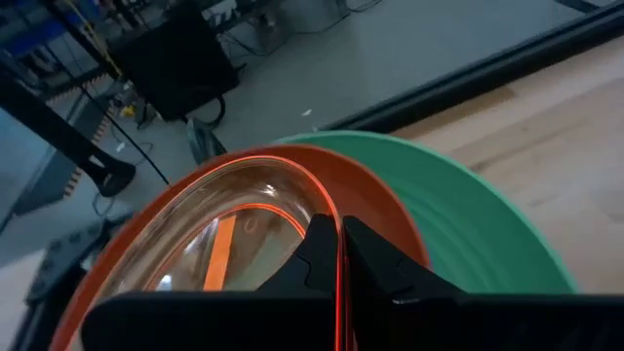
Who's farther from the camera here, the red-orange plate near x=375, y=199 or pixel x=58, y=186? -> Between the red-orange plate near x=375, y=199 and pixel x=58, y=186, the object deeper in the scene is pixel x=58, y=186.
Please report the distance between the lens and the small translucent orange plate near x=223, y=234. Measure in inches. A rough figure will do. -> Seen from the camera, the small translucent orange plate near x=223, y=234 lies at a depth of 6 in.
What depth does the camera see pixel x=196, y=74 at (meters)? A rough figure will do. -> Measured from the camera, pixel x=196, y=74 is 2.03 m away.
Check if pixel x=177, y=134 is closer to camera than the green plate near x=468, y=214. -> No
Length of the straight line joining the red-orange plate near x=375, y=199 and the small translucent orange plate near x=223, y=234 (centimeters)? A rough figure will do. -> distance from the red-orange plate near x=375, y=199 to the small translucent orange plate near x=223, y=234 is roughly 8 cm
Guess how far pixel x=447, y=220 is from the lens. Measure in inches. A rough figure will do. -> Pixel x=447, y=220 appears at a camera distance of 6 in.
